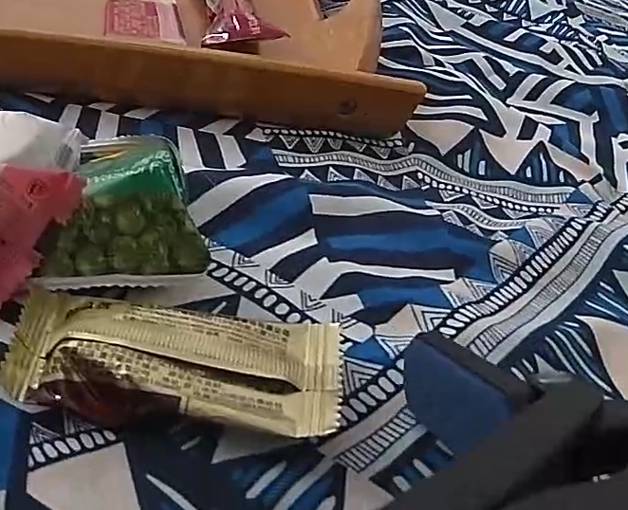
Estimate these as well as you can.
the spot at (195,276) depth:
0.177 m
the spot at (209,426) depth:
0.147 m
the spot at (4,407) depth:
0.138 m
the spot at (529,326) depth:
0.197 m
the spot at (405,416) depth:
0.159 m
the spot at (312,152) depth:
0.270 m
